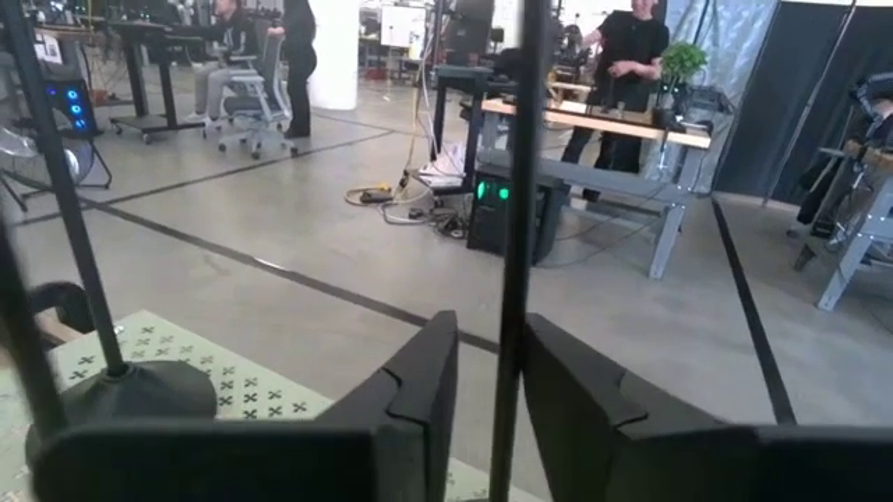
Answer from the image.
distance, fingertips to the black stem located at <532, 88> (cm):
5.6
